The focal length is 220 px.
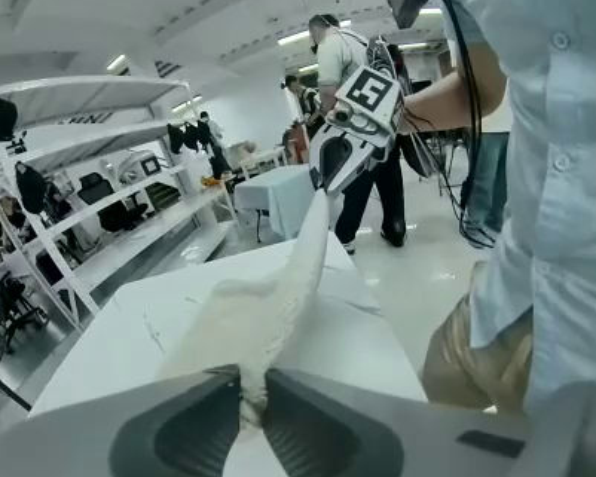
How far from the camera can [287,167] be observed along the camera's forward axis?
7.563ft

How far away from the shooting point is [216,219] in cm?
313.4

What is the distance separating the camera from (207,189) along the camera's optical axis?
2.632 meters

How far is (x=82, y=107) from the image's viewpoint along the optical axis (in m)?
1.214

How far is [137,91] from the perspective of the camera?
153.6cm

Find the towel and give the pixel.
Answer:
(289, 289)

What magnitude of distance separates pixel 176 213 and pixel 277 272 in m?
1.891

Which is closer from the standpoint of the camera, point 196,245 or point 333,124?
point 333,124

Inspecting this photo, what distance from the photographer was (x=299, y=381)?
0.289 feet

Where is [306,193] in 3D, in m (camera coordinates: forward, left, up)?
(1.963, -0.081, 0.386)

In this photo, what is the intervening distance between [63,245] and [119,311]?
225.3 centimetres

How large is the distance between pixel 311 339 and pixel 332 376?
66 mm

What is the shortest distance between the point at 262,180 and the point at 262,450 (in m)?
1.937

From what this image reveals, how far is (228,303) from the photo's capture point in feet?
1.331

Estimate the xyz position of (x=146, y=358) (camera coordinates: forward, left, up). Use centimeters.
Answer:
(30.6, 26.5, -21.6)

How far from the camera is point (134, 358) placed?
0.308m

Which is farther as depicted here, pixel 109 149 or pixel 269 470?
pixel 109 149
